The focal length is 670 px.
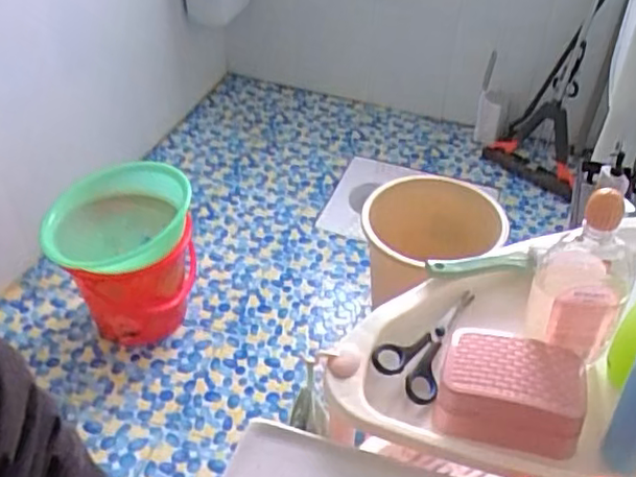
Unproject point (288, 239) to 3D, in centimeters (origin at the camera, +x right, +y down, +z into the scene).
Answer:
(-8.7, 0.3, 206.2)

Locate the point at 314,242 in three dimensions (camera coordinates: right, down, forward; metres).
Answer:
(-0.008, 0.013, 2.028)

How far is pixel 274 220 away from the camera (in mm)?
2111

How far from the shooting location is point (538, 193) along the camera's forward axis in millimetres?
2174

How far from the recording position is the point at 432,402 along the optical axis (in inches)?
24.67

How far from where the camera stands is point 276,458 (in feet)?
1.906

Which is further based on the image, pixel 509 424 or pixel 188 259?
pixel 188 259

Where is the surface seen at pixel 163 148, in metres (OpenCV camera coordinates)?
(-0.519, -0.303, 2.343)

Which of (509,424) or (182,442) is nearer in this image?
(509,424)

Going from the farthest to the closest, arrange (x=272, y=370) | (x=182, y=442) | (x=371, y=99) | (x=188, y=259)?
1. (x=371, y=99)
2. (x=188, y=259)
3. (x=272, y=370)
4. (x=182, y=442)

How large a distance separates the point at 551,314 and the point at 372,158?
5.934ft

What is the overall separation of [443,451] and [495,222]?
1.148m

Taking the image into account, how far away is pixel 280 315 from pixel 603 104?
1173 mm

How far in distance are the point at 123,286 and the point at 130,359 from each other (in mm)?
249

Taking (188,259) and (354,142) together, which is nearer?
(188,259)

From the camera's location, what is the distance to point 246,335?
1813 millimetres

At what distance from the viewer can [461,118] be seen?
250.4cm

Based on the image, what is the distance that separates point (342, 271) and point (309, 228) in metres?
0.220

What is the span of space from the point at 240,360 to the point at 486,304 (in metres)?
1.106

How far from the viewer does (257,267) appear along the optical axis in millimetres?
1968

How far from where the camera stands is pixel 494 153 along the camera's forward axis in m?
2.299

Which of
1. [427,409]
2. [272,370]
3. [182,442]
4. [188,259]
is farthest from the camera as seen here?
[188,259]

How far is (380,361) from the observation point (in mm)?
644
